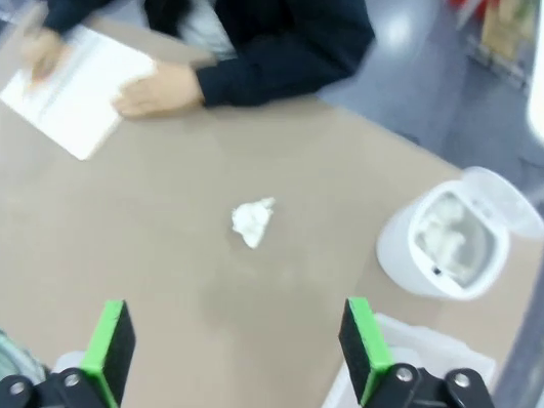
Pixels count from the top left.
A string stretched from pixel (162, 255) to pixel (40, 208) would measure 239 mm.
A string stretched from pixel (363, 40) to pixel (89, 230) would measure 524 mm.
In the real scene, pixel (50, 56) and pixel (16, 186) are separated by 249 mm, point to point.
